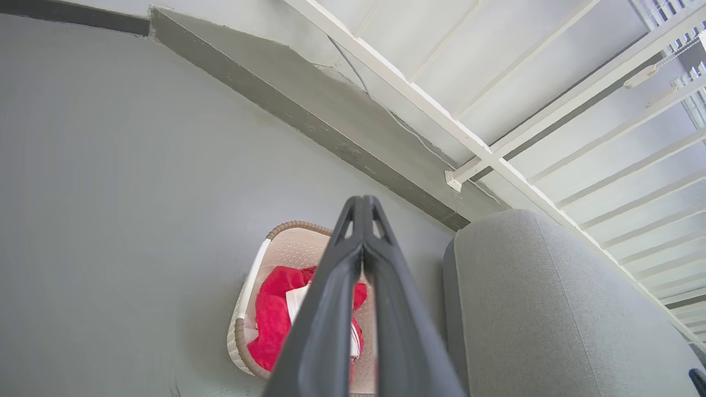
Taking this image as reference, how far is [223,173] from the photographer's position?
574mm

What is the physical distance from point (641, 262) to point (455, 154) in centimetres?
99.8

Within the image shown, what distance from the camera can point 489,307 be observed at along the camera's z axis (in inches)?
22.00

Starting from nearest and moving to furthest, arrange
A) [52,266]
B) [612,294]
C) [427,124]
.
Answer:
[52,266] → [612,294] → [427,124]

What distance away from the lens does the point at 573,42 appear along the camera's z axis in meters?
0.84

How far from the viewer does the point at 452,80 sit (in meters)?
0.93

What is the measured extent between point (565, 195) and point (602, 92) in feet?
1.27

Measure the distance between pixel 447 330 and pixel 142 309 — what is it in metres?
0.63

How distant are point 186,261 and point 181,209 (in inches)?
3.94

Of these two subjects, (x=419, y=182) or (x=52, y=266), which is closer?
(x=52, y=266)

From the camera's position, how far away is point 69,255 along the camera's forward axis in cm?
36.3

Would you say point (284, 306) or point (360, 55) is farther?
point (360, 55)

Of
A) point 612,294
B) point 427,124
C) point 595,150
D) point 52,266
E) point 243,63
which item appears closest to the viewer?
point 52,266

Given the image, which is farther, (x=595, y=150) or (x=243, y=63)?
(x=595, y=150)

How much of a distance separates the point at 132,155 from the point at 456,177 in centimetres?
95.0

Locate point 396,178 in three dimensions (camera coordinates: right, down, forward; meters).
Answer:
(0.142, -0.034, 0.855)

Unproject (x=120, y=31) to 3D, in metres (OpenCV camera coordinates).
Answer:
(-0.546, -0.372, 0.604)

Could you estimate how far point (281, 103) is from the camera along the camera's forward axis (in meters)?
0.73

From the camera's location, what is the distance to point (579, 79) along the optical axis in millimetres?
915

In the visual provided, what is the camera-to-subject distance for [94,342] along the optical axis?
33.0 centimetres

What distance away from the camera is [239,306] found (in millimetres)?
326

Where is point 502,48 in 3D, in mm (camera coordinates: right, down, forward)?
(490, -456, 859)

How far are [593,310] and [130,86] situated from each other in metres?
1.02
